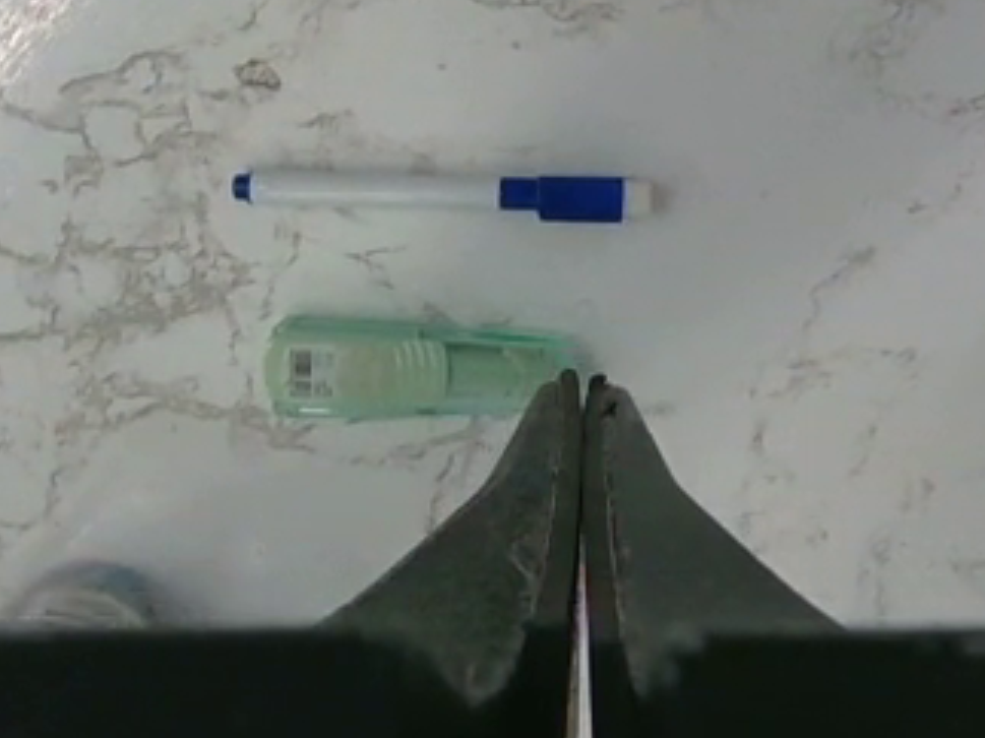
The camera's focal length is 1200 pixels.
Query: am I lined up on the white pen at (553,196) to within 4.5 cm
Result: no
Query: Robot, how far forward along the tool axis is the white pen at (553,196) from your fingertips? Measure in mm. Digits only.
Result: 136
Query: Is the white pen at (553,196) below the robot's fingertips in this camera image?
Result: no
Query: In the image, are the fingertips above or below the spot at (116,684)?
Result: above
